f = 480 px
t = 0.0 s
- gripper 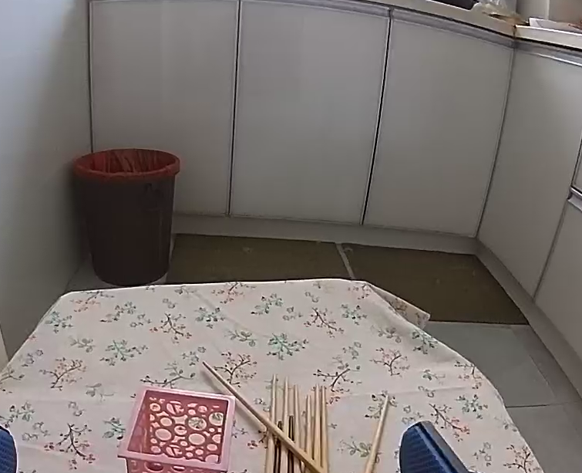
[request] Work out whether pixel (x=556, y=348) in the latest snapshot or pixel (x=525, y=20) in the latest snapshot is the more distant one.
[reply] Pixel (x=525, y=20) in the latest snapshot is further away.
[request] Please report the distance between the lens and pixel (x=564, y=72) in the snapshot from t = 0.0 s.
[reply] That's 1019 millimeters.
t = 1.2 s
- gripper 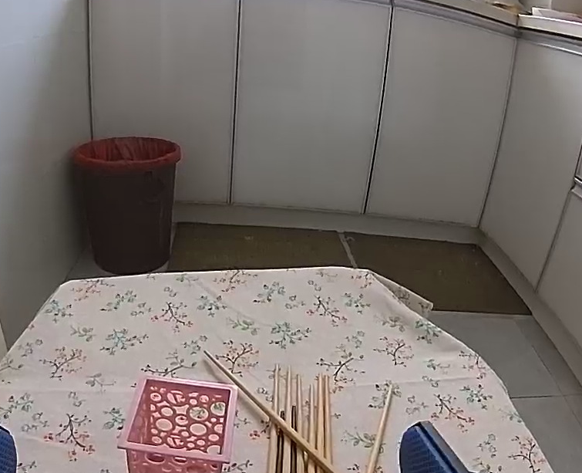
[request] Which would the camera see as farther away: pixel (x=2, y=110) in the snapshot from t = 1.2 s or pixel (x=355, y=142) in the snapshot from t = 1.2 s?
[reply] Pixel (x=355, y=142) in the snapshot from t = 1.2 s, I'd say.
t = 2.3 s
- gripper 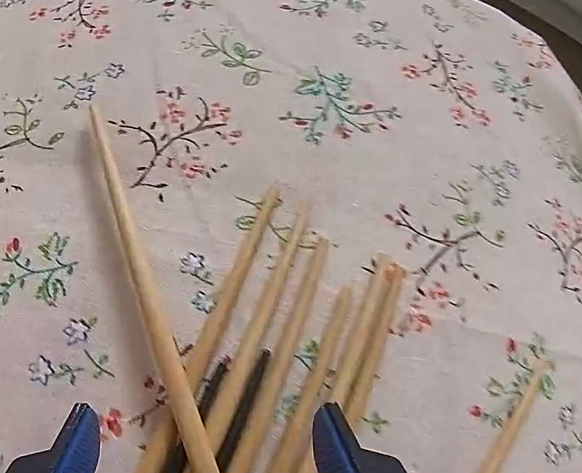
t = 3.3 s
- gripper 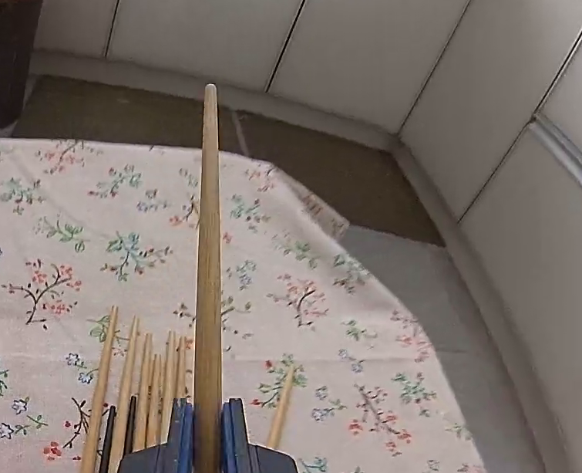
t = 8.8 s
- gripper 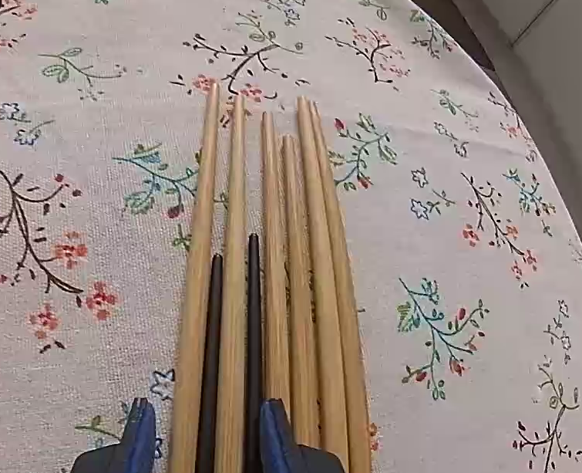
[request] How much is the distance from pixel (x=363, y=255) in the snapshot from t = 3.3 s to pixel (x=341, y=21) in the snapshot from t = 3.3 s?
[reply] About 564 millimeters, straight-line.
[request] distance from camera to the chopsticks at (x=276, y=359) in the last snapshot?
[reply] About 136 millimeters from the camera.
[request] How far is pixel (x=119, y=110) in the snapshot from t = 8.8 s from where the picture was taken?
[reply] 163 millimeters or so.
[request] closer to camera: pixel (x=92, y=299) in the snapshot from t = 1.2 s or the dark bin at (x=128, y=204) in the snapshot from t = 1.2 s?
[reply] Pixel (x=92, y=299) in the snapshot from t = 1.2 s sits closer.
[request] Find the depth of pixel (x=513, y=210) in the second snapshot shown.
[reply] The camera is 1286 millimeters from pixel (x=513, y=210) in the second snapshot shown.
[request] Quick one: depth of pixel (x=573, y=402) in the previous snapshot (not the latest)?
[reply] 689 millimeters, roughly.
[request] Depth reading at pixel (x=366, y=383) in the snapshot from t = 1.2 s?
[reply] Estimated at 519 millimeters.
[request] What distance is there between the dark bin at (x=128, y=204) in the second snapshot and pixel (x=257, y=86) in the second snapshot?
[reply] Straight line: 470 millimeters.
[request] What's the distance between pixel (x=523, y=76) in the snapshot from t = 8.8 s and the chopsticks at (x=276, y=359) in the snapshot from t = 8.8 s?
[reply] Approximately 920 millimeters.
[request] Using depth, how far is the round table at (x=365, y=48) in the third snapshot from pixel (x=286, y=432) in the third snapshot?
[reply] About 191 millimeters.
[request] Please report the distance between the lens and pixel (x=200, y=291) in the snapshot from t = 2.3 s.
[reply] Roughly 164 millimeters.
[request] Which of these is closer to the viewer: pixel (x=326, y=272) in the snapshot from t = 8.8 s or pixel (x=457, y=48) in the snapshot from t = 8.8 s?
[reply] Pixel (x=326, y=272) in the snapshot from t = 8.8 s sits closer.
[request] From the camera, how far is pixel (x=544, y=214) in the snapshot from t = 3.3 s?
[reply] The camera is 829 millimeters from pixel (x=544, y=214) in the snapshot from t = 3.3 s.
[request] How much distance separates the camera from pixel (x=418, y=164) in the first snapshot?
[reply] It's about 1374 millimeters away.
